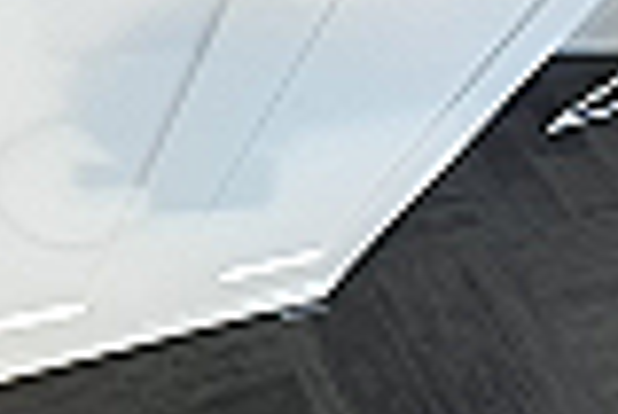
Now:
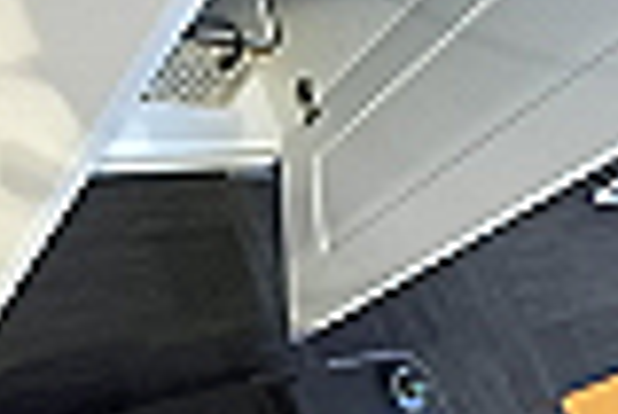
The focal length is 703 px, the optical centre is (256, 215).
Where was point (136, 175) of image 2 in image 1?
[184, 337]
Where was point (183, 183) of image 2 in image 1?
[237, 334]
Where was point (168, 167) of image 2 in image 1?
[219, 321]
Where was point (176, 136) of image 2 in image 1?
[225, 294]
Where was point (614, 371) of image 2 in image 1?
out of view
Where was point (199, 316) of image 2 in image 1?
out of view
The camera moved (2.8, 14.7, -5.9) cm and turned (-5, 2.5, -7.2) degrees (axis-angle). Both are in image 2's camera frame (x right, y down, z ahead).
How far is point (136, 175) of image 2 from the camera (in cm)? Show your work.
Same point in image 1: (184, 337)
Lens distortion: small
Without the rotation = (184, 337) rotated by (5, -2.5, 7.2) degrees = (143, 263)
Disparity in y = 263 - 175 = 88 px
Pixels from centre = 263 - 215 = 48 px
Depth = (focal length * move down - pixels from centre * move ahead) / disparity = (703 * 14.7 - 48 * (-5.9)) / 88 = (10334.1 - (-283.2)) / 88 = 10617.3 / 88 = 120.7 cm
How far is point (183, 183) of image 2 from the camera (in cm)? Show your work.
Same point in image 1: (237, 334)
Lens distortion: small
Without the rotation = (237, 334) rotated by (5, -2.5, 7.2) degrees = (196, 267)
Disparity in y = 267 - 183 = 84 px
Pixels from centre = 267 - 215 = 52 px
Depth = (focal length * move down - pixels from centre * move ahead) / disparity = (703 * 14.7 - 52 * (-5.9)) / 84 = (10334.1 - (-306.8)) / 84 = 10640.9 / 84 = 126.7 cm
